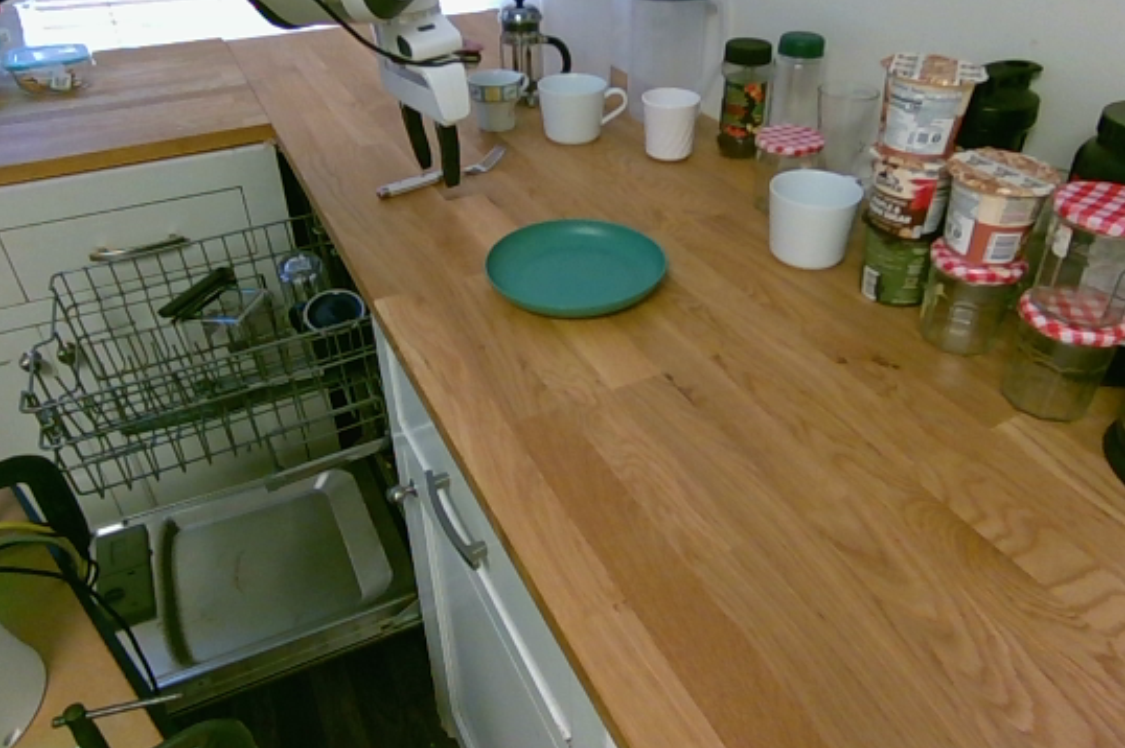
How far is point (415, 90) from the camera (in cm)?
100.7
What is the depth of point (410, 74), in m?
1.005
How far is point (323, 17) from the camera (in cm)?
87.8
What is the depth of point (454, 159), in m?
1.041
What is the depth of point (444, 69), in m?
0.943
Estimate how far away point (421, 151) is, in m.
1.112
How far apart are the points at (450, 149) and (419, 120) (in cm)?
9.7
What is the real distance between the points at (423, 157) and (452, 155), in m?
0.099
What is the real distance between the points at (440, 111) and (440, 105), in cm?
0.8
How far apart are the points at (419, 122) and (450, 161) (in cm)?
9.8
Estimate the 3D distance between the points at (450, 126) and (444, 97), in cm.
6.2
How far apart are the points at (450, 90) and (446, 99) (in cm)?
1.1
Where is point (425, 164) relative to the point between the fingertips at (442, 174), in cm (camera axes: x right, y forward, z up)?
-2.8, 2.4, 1.9
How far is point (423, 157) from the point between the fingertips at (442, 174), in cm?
4.4
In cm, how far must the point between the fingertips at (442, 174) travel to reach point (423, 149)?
4.9
